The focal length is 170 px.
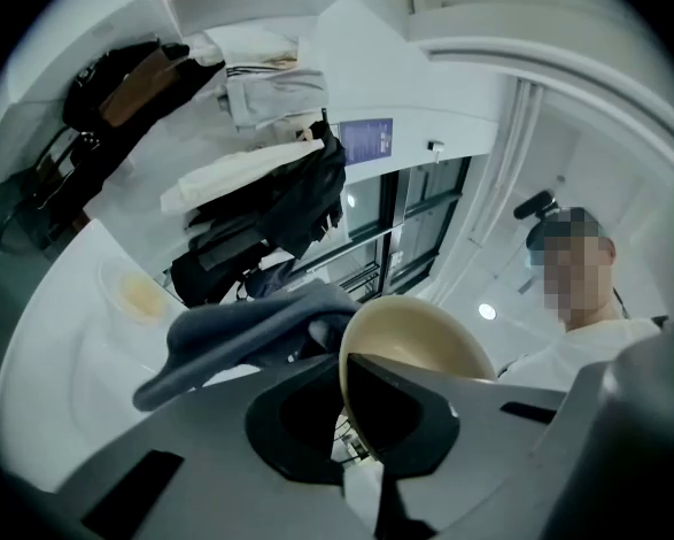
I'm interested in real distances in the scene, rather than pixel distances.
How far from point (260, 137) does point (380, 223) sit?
6.184 feet

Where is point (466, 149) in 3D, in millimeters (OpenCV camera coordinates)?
(1639, -1540, 1622)

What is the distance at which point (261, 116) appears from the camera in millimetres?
478

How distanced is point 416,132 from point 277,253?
4.831 feet

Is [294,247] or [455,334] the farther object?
[294,247]

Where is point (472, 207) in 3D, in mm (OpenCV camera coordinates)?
(2623, -1226, 2737)

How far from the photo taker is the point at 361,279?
9.308ft

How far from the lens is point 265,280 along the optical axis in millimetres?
941

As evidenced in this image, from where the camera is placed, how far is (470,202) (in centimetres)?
273.7

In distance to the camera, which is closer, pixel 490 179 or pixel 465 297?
pixel 490 179

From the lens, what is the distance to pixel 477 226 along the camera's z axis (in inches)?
119.95

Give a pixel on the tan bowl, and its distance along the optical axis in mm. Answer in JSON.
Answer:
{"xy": [431, 338], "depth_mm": 129}

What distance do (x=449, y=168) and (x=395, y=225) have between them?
1573 mm

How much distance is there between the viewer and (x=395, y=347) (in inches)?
5.27

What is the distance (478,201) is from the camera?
2.667 metres

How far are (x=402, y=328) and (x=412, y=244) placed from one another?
11.434 ft

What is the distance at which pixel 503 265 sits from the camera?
296.5 centimetres

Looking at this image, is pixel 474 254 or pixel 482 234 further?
pixel 474 254
